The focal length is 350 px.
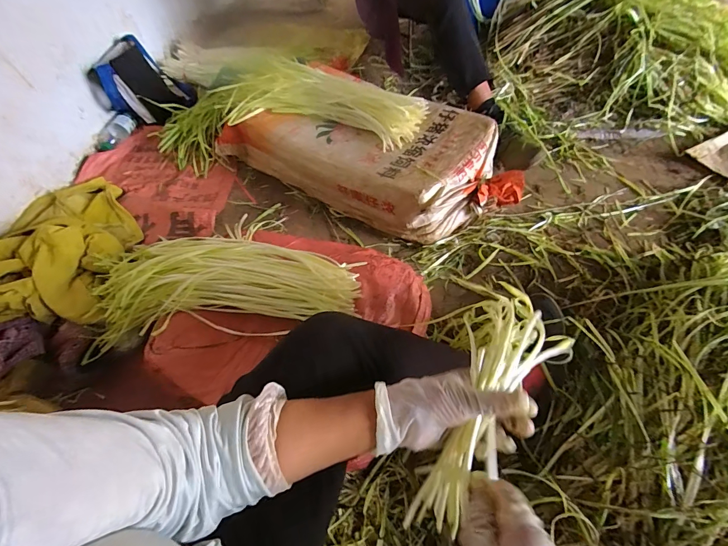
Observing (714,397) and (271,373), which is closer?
(271,373)

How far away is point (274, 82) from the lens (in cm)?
93.4

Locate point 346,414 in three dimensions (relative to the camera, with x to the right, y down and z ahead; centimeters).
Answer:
(-1.6, 13.7, 34.1)

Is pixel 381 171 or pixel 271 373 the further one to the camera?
pixel 381 171

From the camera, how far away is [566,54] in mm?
1004

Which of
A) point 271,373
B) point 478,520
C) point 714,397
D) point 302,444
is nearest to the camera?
point 478,520

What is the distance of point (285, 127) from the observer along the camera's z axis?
911 mm

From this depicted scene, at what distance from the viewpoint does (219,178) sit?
3.567 feet

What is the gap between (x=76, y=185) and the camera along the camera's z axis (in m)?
1.04

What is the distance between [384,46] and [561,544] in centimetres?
137.8

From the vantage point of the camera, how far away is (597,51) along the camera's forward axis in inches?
38.27

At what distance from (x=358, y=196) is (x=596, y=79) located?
776 millimetres

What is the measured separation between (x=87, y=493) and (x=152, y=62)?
1549 millimetres

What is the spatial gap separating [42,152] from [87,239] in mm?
421

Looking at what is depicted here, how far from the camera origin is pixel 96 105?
46.39 inches

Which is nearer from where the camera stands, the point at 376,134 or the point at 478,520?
the point at 478,520

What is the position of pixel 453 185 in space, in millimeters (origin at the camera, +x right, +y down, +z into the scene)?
(189, -186, 747)

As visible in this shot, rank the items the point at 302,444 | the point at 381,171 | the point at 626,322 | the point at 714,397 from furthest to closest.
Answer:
the point at 381,171
the point at 626,322
the point at 714,397
the point at 302,444

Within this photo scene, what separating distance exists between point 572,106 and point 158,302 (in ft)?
3.92

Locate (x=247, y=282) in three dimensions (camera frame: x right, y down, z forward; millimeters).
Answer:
(-214, 17, 645)

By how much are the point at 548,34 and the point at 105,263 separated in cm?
129.7

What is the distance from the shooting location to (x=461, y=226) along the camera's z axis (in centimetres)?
86.1

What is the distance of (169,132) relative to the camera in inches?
45.05
